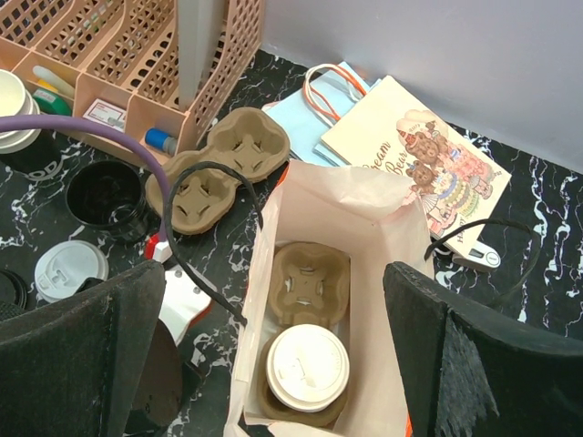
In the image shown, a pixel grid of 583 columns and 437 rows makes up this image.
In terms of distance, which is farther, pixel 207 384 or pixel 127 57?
pixel 127 57

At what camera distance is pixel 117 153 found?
58.9 cm

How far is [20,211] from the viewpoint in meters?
0.551

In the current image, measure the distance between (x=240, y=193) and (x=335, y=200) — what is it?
0.260m

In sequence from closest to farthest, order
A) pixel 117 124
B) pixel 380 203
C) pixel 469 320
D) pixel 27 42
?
pixel 469 320, pixel 380 203, pixel 117 124, pixel 27 42

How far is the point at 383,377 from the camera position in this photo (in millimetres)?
367

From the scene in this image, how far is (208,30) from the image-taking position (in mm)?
482

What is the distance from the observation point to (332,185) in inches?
13.84

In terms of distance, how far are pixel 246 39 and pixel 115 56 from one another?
8.88 inches

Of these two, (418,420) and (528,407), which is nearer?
(528,407)

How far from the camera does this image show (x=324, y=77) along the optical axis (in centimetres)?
66.4

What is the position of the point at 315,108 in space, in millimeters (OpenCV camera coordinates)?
(38, -174, 629)

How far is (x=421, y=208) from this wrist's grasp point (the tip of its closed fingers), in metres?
0.225

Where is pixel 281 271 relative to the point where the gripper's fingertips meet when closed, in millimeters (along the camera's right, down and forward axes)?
(-6, 52, 379)

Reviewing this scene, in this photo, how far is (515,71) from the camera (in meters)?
0.590

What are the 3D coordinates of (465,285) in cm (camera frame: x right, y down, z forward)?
(26.0, 10.0, 58.8)

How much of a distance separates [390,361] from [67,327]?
12.99 inches

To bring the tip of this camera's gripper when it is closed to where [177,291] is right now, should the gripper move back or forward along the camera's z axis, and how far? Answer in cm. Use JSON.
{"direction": "forward", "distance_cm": 14.6}

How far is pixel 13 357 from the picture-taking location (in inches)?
2.68

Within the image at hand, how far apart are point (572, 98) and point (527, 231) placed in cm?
21.1

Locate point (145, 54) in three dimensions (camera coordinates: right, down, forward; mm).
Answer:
(-251, -283, 679)

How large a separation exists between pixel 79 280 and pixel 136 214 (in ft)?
0.429

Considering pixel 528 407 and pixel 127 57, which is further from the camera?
pixel 127 57

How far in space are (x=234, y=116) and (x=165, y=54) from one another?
0.136m

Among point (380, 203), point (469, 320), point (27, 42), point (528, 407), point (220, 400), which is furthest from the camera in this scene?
point (27, 42)

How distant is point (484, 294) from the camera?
1.925 feet

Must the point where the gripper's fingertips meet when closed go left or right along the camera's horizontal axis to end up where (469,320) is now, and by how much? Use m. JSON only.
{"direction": "right", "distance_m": 0.047}
